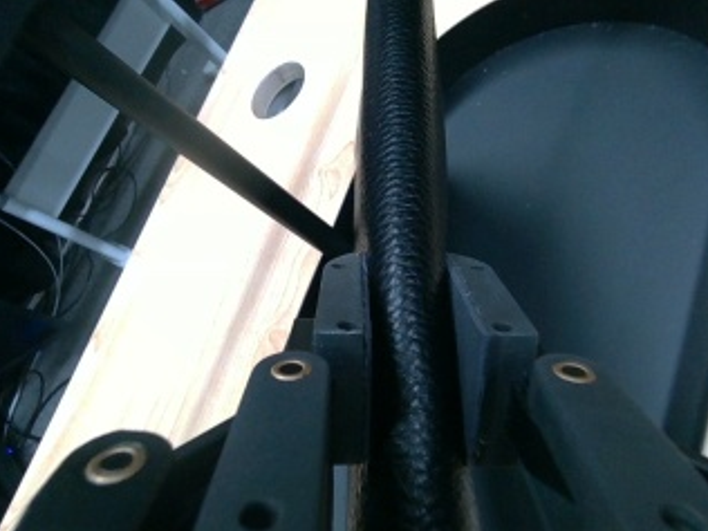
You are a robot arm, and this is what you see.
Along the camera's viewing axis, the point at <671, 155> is 0.192 meters out.
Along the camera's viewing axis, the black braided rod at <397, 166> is 0.122 meters out.
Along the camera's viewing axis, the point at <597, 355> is 0.178 meters out.
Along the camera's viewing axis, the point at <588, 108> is 0.219 meters out.
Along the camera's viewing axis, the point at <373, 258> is 0.108 meters out.
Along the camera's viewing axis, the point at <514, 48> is 0.253 meters out.
